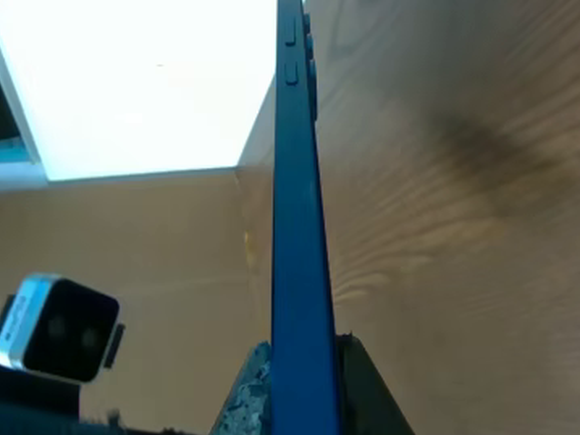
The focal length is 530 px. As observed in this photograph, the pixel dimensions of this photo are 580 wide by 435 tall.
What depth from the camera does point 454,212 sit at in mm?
385

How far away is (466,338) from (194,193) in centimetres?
70.3

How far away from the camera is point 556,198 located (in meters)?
0.294

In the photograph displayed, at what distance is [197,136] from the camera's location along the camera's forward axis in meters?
0.893

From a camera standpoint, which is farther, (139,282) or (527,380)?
(139,282)

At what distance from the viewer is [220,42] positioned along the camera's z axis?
0.664 meters

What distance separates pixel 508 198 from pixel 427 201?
0.304ft

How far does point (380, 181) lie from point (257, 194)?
44.0cm

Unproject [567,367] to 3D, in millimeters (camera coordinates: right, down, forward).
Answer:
(159, 86, 300)

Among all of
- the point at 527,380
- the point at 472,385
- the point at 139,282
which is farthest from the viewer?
the point at 139,282

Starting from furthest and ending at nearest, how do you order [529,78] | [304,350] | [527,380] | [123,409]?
[123,409], [527,380], [529,78], [304,350]

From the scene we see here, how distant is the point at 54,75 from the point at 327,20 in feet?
1.207

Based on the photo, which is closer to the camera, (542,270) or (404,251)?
(542,270)

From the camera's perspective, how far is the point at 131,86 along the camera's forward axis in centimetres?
72.8

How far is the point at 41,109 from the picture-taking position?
74.3 centimetres

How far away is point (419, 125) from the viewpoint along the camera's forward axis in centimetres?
41.6

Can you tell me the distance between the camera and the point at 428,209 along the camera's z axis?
0.417 meters

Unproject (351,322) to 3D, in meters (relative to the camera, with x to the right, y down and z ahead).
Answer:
(0.068, 0.116, 0.585)

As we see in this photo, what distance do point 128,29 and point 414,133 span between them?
15.10 inches

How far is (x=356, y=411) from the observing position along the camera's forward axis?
0.212ft

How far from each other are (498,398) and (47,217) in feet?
2.618

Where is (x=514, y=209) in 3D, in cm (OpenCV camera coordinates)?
(14.1, -0.5, 32.7)

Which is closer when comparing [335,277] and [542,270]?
[542,270]
